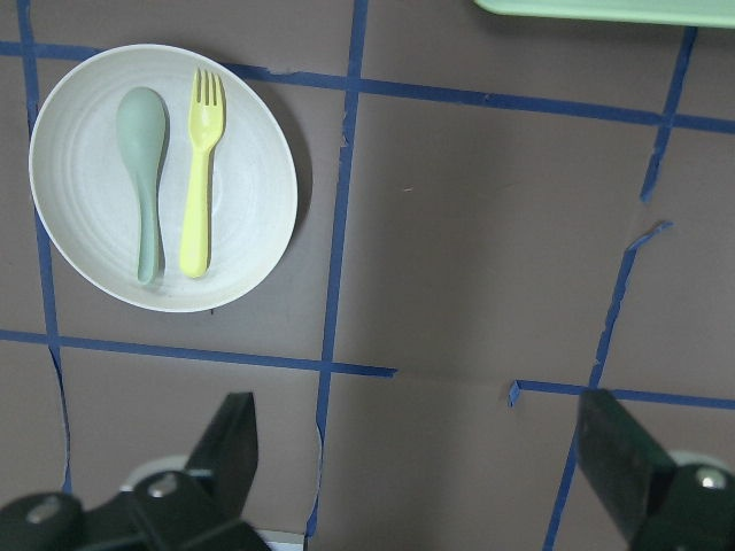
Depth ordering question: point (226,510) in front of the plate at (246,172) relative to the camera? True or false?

true

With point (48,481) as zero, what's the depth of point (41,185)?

-10.9cm

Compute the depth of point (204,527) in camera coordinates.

8.2cm

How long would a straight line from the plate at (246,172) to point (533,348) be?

28.3cm

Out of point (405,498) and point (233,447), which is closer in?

point (233,447)

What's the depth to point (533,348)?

46.9cm

